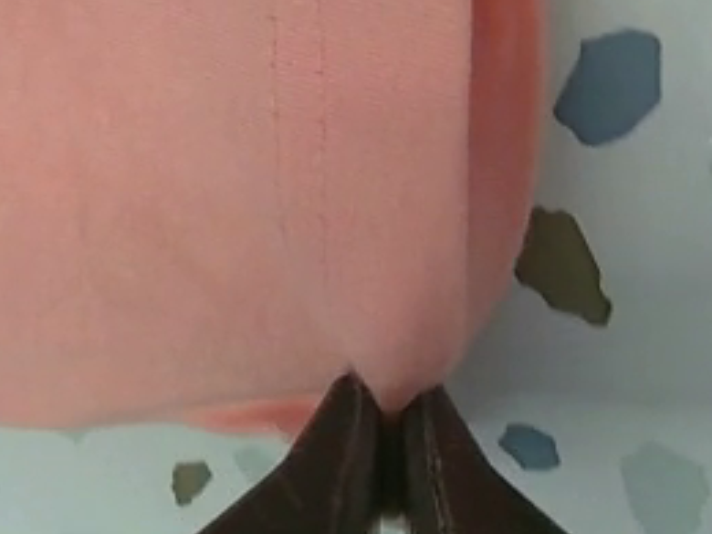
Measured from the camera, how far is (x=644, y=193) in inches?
5.44

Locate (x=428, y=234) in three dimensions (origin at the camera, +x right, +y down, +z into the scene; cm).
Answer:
(1.0, -0.4, 14.3)

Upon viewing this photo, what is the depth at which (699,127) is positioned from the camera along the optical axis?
0.13m

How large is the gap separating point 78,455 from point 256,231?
2.24 inches

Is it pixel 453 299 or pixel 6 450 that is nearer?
pixel 453 299

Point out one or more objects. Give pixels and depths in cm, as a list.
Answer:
- hem (392, 17): 13.2 cm

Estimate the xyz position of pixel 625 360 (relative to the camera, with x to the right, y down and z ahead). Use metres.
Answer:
(0.038, 0.013, 0.150)

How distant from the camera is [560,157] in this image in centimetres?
13.8

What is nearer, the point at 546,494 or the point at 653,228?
the point at 653,228

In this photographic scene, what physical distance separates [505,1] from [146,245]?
0.198 feet

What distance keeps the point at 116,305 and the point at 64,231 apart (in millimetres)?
13

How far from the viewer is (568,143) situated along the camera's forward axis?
137 millimetres

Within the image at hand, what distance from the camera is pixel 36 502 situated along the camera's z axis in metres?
0.19

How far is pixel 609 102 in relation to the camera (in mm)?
134

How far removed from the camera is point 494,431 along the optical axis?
6.30 inches

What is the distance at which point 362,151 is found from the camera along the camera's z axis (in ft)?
0.46

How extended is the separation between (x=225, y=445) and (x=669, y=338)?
0.232 ft

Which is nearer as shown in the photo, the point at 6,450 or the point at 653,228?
the point at 653,228
